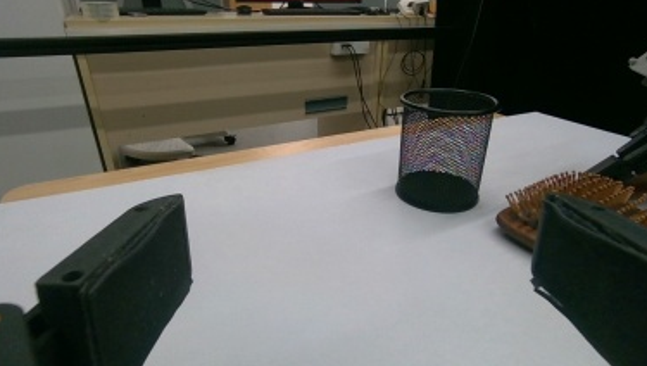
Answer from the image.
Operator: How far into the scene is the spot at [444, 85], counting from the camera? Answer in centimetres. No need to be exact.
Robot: Around 152cm.
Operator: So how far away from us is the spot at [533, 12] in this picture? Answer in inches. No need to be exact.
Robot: Around 56in.
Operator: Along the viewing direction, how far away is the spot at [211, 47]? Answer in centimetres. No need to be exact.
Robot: Around 106cm.
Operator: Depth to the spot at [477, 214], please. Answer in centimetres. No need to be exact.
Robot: Around 35cm.
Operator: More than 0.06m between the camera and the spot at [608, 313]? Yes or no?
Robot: Yes.
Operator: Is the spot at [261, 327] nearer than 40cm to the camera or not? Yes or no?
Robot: Yes.
